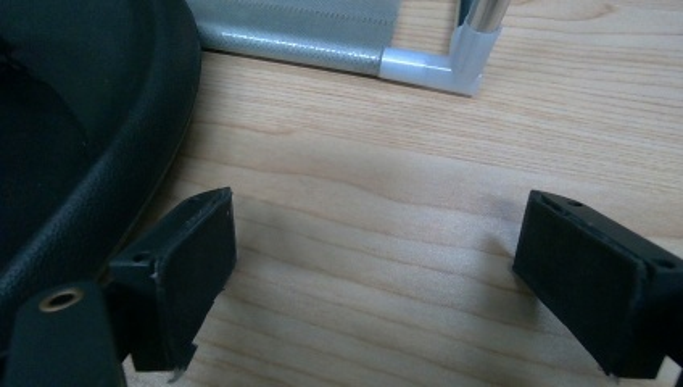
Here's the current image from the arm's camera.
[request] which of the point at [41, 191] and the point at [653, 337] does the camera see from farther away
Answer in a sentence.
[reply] That's the point at [41, 191].
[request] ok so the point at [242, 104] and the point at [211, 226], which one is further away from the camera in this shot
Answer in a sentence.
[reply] The farther one is the point at [242, 104].
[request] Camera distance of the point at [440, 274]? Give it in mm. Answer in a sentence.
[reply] It's about 102 mm away.
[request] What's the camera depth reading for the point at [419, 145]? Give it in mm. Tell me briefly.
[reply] Approximately 123 mm.
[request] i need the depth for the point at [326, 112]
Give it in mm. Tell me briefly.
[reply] 129 mm or so.
